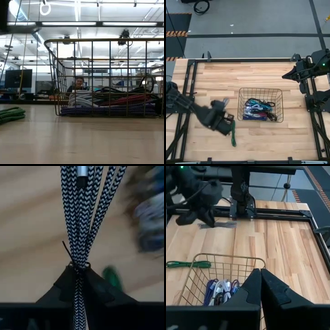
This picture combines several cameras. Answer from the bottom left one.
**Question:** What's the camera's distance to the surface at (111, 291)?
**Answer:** Looking through the camera, the surface at (111, 291) is about 0.070 m away.

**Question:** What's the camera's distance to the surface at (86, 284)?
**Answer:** Looking through the camera, the surface at (86, 284) is about 0.084 m away.

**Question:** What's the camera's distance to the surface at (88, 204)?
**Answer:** Looking through the camera, the surface at (88, 204) is about 0.089 m away.

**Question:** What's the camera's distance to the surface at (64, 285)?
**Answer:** Looking through the camera, the surface at (64, 285) is about 0.073 m away.

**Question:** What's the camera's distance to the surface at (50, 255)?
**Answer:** Looking through the camera, the surface at (50, 255) is about 0.269 m away.

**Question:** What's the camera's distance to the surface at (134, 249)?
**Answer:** Looking through the camera, the surface at (134, 249) is about 0.278 m away.

